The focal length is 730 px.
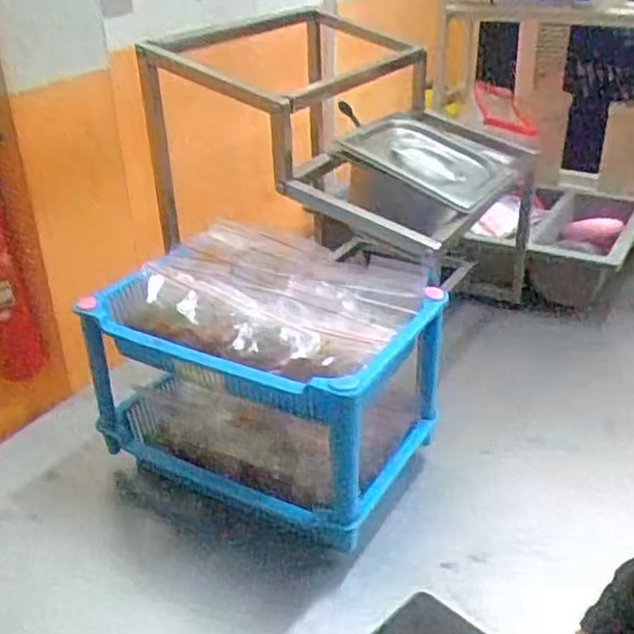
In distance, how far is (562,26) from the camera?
1.182 m

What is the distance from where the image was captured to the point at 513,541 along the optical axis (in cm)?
69.7

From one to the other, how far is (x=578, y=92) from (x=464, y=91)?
0.212 m

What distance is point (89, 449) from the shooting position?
0.813m

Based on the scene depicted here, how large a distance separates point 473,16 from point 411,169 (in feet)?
1.625

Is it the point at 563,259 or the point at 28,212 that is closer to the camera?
the point at 563,259

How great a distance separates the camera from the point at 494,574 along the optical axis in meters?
0.669

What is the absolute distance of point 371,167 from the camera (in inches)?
32.10

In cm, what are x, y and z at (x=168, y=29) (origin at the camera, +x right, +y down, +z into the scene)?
(-47.8, -92.6, 236.9)

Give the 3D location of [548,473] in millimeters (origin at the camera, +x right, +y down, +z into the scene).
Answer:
(241, 163, 763)

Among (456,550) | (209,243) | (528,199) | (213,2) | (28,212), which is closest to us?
(456,550)

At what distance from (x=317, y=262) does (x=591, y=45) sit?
0.746 metres

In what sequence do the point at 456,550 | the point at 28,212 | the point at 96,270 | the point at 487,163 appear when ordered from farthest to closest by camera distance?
the point at 96,270, the point at 28,212, the point at 487,163, the point at 456,550

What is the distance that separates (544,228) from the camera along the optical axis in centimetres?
114.1

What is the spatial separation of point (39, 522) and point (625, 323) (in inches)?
32.61

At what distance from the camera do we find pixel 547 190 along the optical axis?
127.2 centimetres

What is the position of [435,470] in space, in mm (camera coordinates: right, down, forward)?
(120, 155, 742)

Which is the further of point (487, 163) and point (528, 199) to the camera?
point (528, 199)

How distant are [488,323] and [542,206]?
0.948ft

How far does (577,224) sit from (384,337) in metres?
0.629

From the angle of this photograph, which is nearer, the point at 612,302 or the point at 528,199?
the point at 612,302

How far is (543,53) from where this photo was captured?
1.228 meters

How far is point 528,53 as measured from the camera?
1222mm
